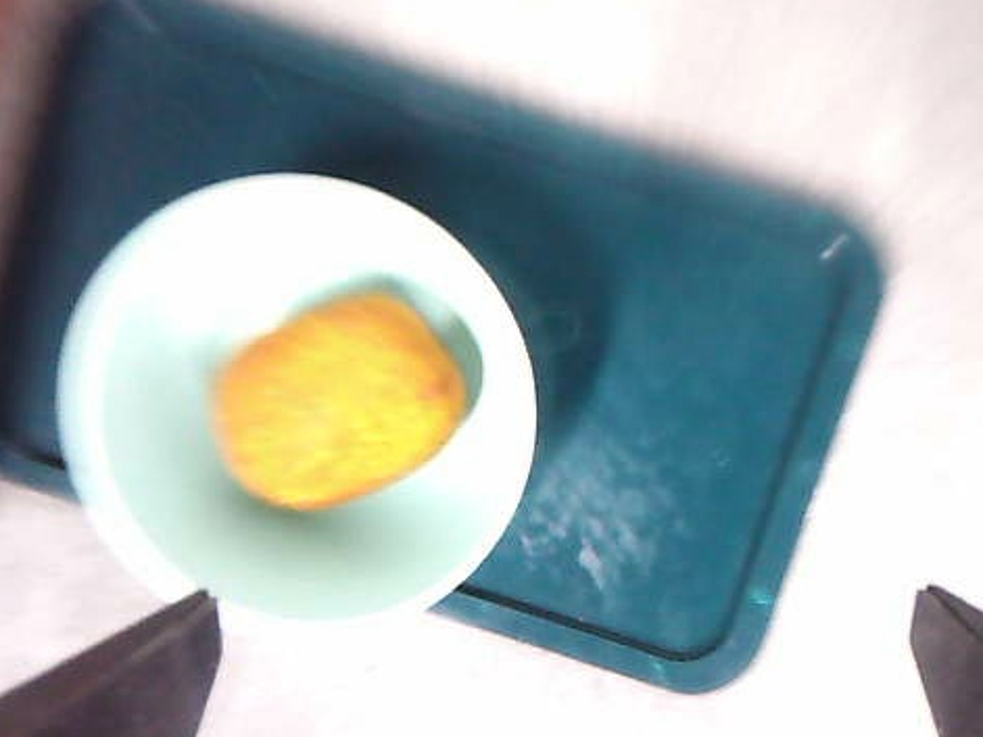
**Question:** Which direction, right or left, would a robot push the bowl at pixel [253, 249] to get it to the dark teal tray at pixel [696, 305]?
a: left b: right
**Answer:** b

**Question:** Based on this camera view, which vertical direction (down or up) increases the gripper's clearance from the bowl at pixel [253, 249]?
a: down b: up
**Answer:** a

